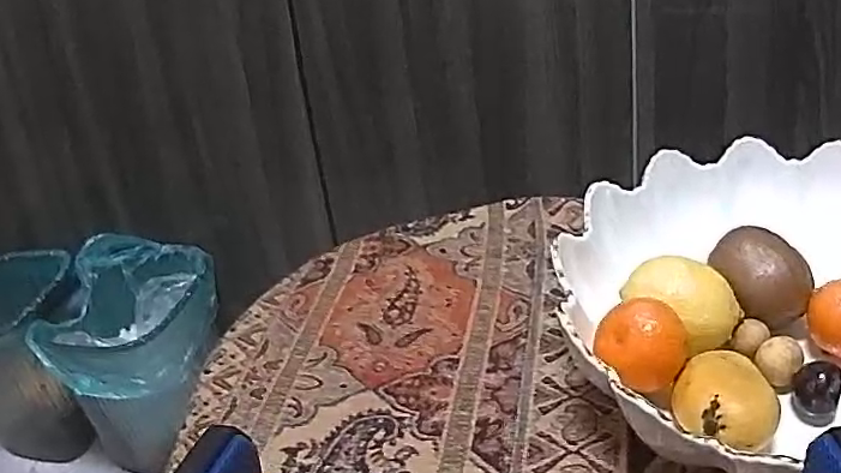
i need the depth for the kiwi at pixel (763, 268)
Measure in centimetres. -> 38.9 cm
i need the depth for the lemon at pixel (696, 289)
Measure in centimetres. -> 37.1 cm
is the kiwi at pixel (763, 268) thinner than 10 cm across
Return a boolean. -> true
